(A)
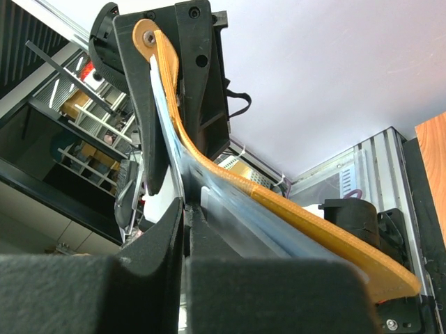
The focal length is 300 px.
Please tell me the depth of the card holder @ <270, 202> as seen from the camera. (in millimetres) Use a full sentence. The card holder @ <270, 202> sits 106 mm from the camera.
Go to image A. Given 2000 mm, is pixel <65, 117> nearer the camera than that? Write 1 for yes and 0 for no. 0
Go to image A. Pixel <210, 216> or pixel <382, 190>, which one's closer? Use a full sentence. Comparing pixel <382, 190> and pixel <210, 216>, the smaller distance from the camera belongs to pixel <210, 216>.
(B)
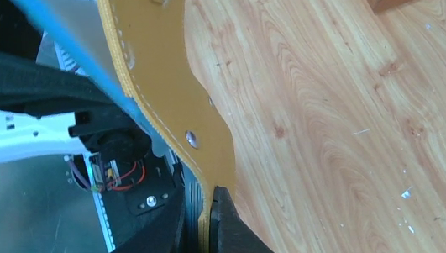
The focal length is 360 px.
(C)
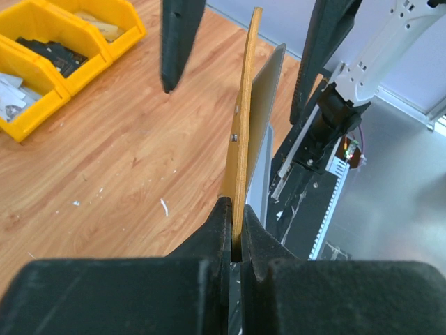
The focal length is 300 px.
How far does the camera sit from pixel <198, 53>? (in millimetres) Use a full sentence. As far as I can tell, pixel <198, 53> is 732 mm from the camera.
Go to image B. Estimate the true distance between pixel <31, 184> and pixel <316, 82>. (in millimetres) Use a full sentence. As the crow flies, pixel <31, 184> to pixel <316, 82> is 444 mm.
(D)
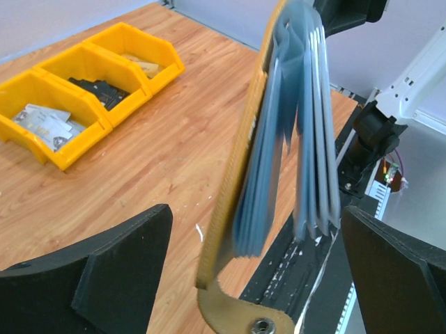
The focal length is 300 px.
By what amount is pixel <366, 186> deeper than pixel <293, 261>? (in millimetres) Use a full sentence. Seen from the camera, pixel <366, 186> lies further off than pixel <293, 261> by about 111 mm.
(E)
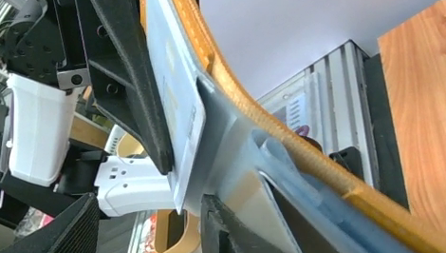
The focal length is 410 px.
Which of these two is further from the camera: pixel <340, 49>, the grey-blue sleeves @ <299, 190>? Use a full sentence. Of pixel <340, 49> and the grey-blue sleeves @ <299, 190>, the more distant from the viewpoint is pixel <340, 49>.
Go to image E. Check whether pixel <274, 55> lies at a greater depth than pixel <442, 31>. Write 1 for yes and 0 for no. 1
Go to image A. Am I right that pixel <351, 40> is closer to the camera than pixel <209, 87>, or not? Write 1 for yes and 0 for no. 0
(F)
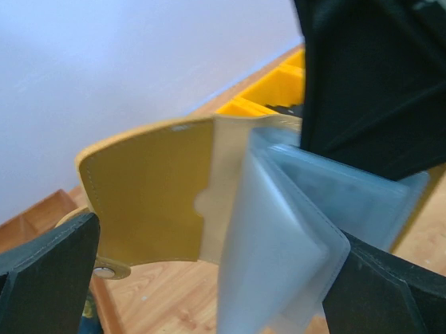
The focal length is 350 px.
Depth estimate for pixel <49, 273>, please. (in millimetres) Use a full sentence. Pixel <49, 273> has a depth from the camera of 92 mm.
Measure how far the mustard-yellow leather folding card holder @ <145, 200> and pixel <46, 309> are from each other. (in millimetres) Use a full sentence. The actual distance between the mustard-yellow leather folding card holder @ <145, 200> and pixel <46, 309> is close to 65 mm.
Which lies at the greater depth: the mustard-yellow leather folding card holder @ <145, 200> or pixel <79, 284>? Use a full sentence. Of the mustard-yellow leather folding card holder @ <145, 200> and pixel <79, 284>, the one farther from the camera is the mustard-yellow leather folding card holder @ <145, 200>.
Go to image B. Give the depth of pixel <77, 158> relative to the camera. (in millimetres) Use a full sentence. Measured from the camera, pixel <77, 158> is 531 mm away.
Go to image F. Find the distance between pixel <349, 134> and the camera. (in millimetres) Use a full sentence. From where the picture was taken, pixel <349, 134> is about 124 mm away.
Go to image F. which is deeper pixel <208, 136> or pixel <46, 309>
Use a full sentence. For pixel <208, 136> versus pixel <46, 309>, the deeper object is pixel <208, 136>.
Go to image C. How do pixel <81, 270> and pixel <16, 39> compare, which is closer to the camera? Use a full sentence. Of pixel <81, 270> and pixel <16, 39>, the shallower in depth is pixel <81, 270>.
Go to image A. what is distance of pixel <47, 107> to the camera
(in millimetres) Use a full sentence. From the lens, pixel <47, 107> is about 4058 mm away.
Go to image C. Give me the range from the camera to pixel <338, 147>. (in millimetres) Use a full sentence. Pixel <338, 147> sits 673 mm from the camera.
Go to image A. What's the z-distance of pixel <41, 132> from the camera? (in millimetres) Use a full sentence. The depth of pixel <41, 132> is 4182 mm.
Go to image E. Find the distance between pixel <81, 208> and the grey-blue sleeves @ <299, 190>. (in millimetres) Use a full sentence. The segment joining pixel <81, 208> and the grey-blue sleeves @ <299, 190> has a length of 64 mm.
